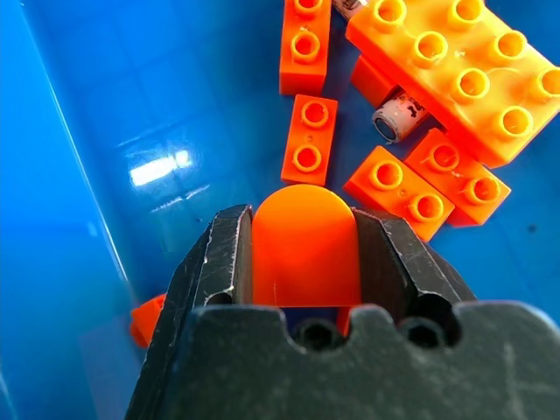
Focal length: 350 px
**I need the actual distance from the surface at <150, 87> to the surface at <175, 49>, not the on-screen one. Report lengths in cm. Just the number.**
1.8

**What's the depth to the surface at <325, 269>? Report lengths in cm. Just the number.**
10.0

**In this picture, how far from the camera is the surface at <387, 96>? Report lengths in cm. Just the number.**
11.8

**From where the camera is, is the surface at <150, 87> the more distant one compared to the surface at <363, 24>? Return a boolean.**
True

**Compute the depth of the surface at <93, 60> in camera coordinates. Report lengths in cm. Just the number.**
13.8

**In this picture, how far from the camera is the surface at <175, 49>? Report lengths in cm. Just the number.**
13.9

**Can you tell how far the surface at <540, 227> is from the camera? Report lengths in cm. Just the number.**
12.7

